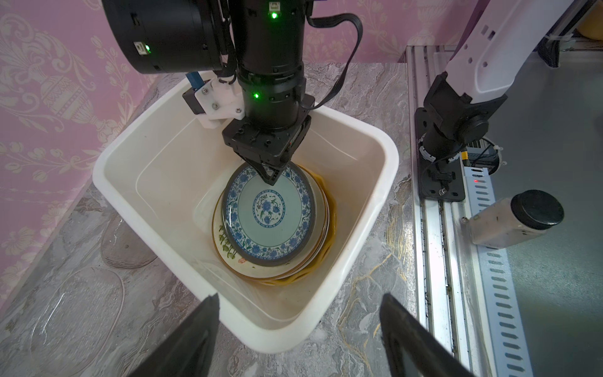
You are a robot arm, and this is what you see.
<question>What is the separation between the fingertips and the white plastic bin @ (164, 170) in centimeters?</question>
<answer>~34.2 centimetres</answer>
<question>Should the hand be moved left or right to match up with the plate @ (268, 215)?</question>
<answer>Left</answer>
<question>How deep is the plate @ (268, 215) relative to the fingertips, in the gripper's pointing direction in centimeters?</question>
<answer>~22.0 centimetres</answer>
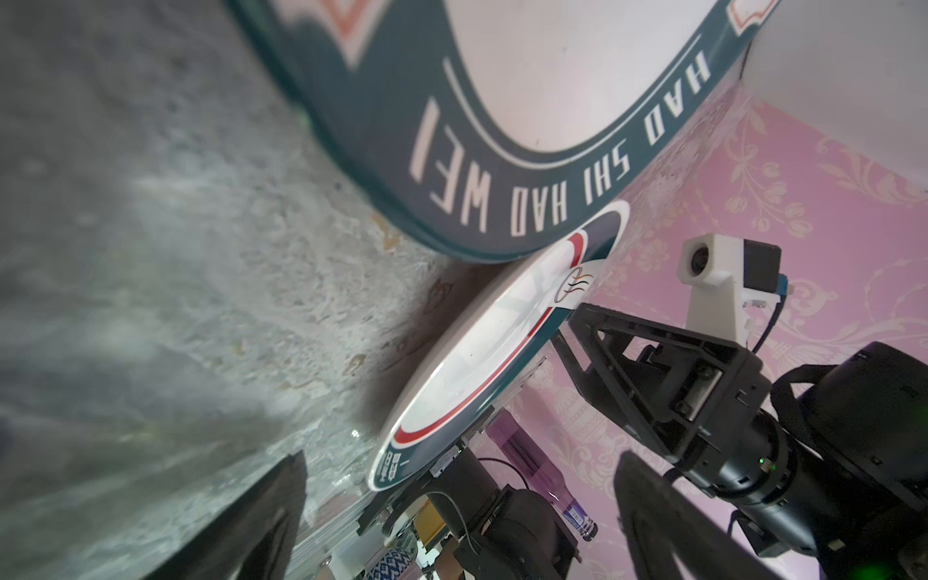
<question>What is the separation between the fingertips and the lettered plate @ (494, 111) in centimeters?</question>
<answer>~8.8 centimetres</answer>
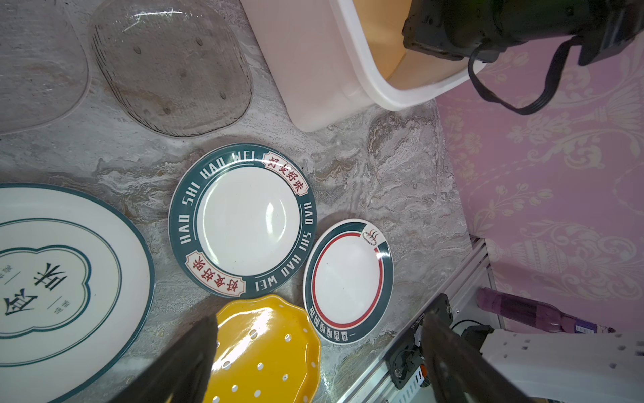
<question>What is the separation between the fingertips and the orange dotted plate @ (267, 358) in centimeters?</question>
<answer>~26.3 centimetres</answer>
